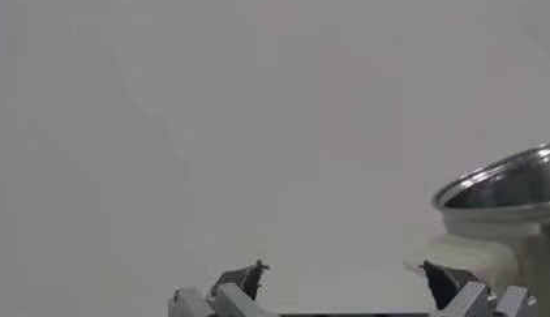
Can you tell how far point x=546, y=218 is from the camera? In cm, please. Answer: about 21.2 centimeters
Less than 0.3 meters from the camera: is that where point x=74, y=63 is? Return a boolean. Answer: false
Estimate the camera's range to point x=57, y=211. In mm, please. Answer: about 587 millimeters
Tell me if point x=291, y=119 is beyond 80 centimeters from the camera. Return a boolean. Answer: false
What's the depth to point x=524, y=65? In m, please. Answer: about 0.629 meters
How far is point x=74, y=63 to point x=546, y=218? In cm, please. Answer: about 55.8 centimeters
